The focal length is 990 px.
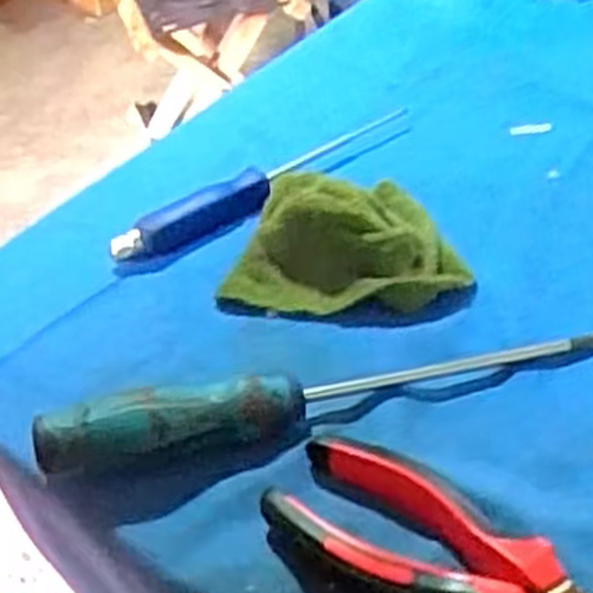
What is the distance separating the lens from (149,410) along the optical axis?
0.394m

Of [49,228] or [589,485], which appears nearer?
[589,485]

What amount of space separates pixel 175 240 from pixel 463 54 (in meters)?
0.254

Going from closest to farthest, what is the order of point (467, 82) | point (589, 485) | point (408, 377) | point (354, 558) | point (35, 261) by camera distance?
point (354, 558) < point (589, 485) < point (408, 377) < point (35, 261) < point (467, 82)

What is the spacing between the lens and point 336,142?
0.569m

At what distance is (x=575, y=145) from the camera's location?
1.814ft

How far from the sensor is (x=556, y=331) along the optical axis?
0.442 metres

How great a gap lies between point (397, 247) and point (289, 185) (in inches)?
2.83

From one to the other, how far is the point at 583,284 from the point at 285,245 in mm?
143

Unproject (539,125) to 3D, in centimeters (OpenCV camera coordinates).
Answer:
(14.1, -9.9, 56.9)

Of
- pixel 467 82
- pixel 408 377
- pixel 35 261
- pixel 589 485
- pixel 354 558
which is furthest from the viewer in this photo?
pixel 467 82

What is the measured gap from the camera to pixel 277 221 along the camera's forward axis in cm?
47.9

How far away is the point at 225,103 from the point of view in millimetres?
620

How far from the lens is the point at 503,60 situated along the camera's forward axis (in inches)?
24.90

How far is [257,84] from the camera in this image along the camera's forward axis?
2.070ft

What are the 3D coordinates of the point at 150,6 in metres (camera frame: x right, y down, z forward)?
(-0.235, -0.467, 1.560)

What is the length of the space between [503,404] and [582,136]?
0.682ft

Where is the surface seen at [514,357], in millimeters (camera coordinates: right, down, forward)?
(95, 26, 433)

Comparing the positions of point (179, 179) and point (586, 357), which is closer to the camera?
point (586, 357)

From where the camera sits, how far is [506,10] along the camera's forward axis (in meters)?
0.681

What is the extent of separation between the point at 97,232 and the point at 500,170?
0.221 metres

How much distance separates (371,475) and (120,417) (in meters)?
0.101

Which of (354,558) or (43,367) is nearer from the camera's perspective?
(354,558)
